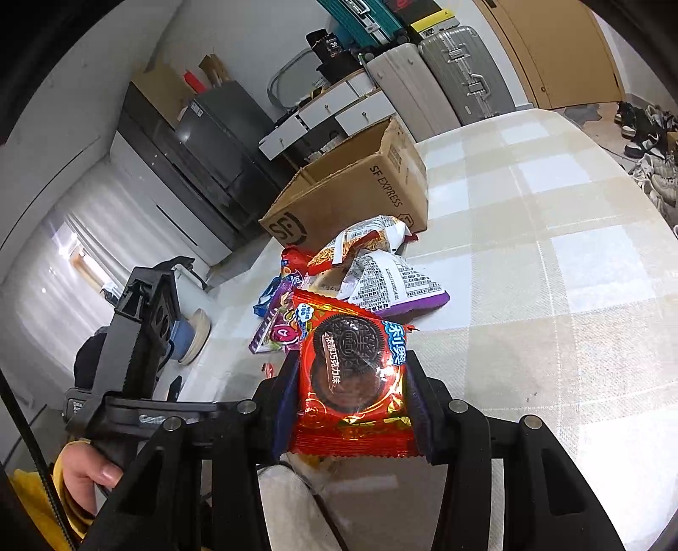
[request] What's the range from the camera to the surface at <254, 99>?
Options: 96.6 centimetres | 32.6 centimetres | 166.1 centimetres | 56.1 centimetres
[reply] 166.1 centimetres
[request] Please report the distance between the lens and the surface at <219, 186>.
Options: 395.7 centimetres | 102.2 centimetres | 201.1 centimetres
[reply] 201.1 centimetres
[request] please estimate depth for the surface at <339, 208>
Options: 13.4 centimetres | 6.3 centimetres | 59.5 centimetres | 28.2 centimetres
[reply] 28.2 centimetres
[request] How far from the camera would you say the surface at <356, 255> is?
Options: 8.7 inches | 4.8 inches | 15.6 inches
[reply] 8.7 inches
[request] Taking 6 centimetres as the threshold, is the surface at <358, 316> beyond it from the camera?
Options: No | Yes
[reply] Yes
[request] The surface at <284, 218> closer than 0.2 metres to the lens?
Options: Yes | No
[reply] No
